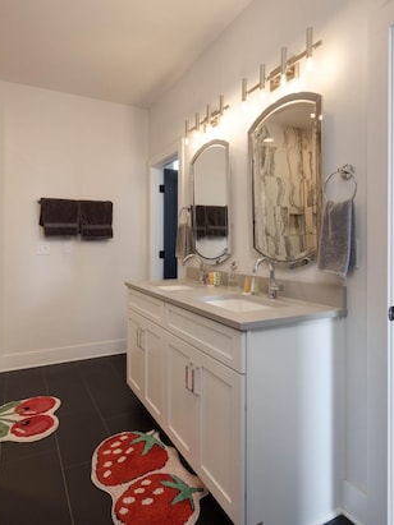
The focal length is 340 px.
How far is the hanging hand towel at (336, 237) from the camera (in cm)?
146.5
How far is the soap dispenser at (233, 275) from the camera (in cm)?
231.4
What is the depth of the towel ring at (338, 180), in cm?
148.5
